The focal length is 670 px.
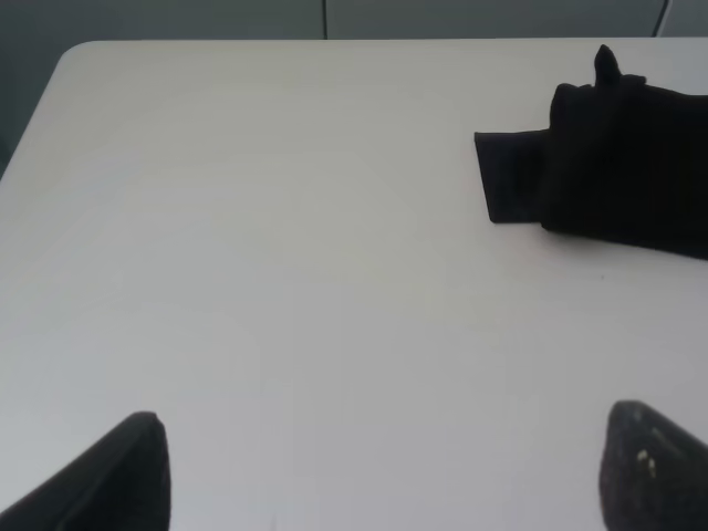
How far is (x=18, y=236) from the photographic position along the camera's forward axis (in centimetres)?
47.8

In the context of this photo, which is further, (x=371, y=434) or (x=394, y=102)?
(x=394, y=102)

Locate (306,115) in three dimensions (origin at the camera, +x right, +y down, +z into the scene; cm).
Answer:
(-4.6, -13.2, 57.8)

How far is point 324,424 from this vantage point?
0.396m

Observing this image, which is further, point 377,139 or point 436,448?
point 377,139

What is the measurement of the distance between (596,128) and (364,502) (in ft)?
0.951

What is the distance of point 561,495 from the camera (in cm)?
37.5

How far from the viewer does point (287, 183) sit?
1.723 feet

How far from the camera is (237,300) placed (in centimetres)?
45.1

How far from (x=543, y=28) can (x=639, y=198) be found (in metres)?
0.357

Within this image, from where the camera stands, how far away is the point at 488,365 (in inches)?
16.83

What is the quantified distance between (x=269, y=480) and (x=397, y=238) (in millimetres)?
200

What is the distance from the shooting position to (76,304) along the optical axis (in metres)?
0.443

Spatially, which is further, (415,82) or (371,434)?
(415,82)

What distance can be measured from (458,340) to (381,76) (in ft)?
0.951

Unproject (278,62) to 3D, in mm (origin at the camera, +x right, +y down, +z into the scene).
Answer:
(-76, -192, 625)

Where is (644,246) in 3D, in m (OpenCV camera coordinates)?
(0.207, -0.017, 0.493)

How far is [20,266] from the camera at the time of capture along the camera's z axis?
0.461 m

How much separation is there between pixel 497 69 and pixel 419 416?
0.371 m

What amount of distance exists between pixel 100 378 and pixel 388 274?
0.650 ft

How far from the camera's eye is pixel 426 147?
55.9cm
